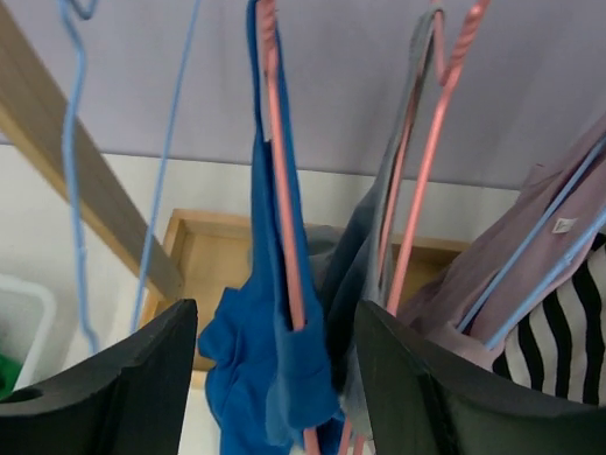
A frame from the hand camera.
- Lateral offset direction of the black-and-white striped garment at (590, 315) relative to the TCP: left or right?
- Right, as far as I can tell.
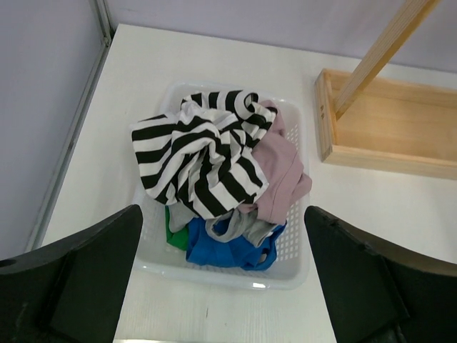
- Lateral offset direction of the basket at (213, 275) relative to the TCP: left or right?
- Left, as far as I can tell.
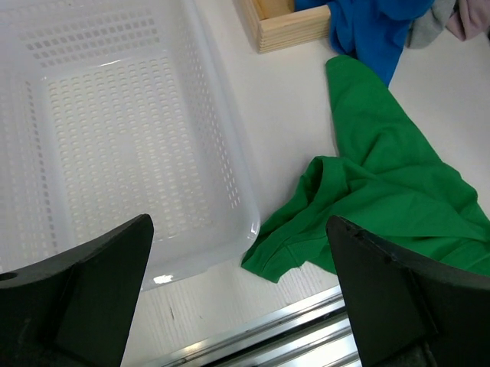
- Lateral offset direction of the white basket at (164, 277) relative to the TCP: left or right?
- Left, as far as I can tell.
